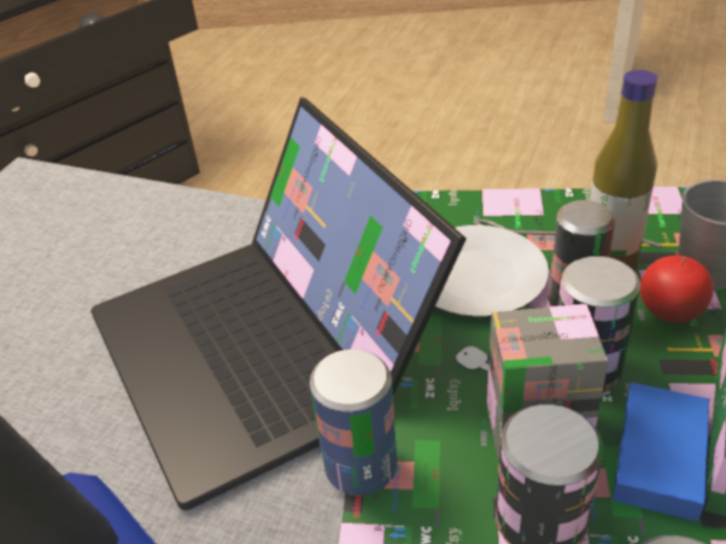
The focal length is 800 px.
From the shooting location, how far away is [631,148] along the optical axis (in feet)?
2.58

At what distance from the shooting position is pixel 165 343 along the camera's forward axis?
846 millimetres

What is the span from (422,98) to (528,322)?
1947mm

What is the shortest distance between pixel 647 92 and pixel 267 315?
0.44 m

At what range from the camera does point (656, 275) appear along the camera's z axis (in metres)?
0.81

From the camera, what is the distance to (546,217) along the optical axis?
3.228 ft

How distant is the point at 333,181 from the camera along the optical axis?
833 mm

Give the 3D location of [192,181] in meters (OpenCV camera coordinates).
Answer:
(-0.484, -0.256, 2.263)

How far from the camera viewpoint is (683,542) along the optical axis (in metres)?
0.61

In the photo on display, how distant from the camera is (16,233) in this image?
104.4 centimetres

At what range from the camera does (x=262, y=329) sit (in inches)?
33.46

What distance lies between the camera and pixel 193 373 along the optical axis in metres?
0.81

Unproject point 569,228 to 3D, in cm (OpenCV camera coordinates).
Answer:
(19.2, -4.0, 75.4)

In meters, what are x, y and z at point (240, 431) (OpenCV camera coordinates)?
(-0.115, 0.150, 0.749)
